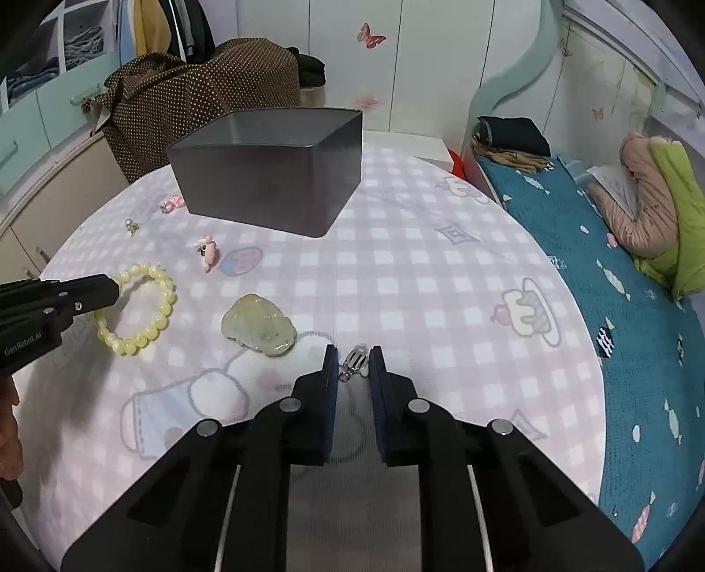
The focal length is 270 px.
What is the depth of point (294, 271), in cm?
16.9
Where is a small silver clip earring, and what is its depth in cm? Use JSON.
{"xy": [356, 359], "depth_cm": 13.1}
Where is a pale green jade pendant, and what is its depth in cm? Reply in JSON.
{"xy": [259, 325], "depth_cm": 13.4}
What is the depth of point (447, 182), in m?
0.244
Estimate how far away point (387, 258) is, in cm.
17.6
